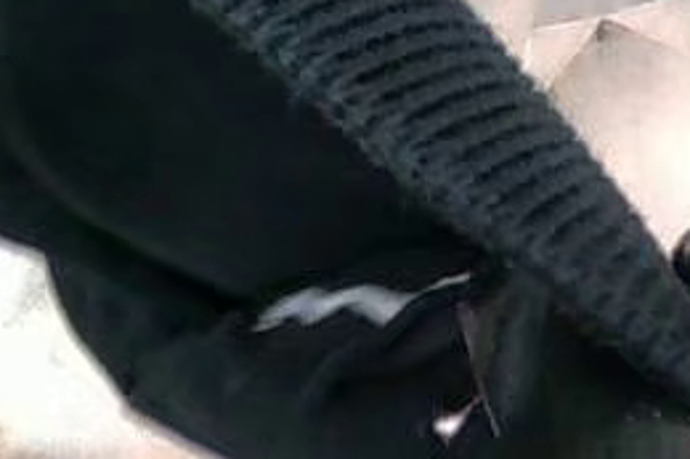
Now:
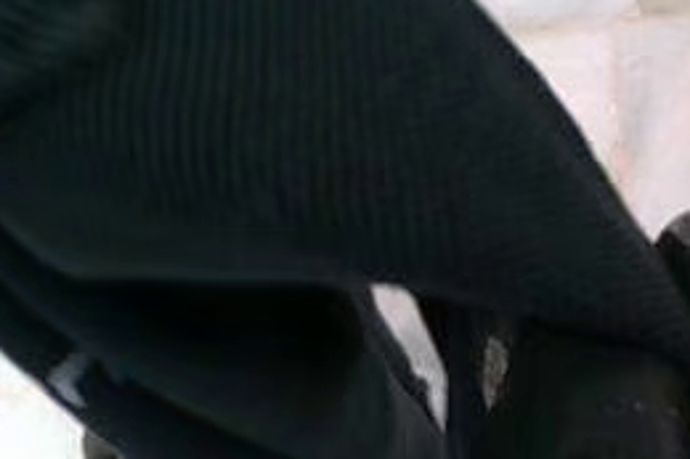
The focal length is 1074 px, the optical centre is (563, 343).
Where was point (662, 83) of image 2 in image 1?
hidden
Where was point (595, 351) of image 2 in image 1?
on the gripper
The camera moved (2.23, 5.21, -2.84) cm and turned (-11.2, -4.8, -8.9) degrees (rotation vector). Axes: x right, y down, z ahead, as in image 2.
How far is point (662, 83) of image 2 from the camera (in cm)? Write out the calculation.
In image 1: hidden, so can't triangulate
Depth by eye ≈ 92.2 cm
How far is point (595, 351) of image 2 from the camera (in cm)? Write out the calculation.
In image 1: it moves with the camera, so can't triangulate
Depth by eye ≈ 6.8 cm
